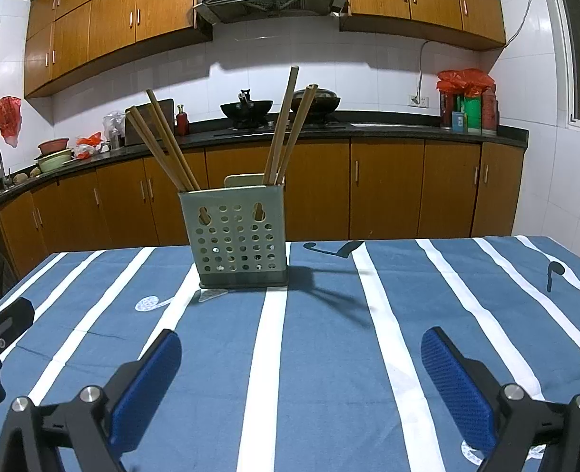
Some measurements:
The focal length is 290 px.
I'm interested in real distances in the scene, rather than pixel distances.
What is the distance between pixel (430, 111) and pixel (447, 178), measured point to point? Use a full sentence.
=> The segment joining pixel (430, 111) and pixel (447, 178) has a length of 71cm.
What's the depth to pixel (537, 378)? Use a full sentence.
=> Pixel (537, 378) is at a depth of 19cm.
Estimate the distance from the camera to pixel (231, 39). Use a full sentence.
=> Along the camera's viewing axis, pixel (231, 39) is 171cm out.
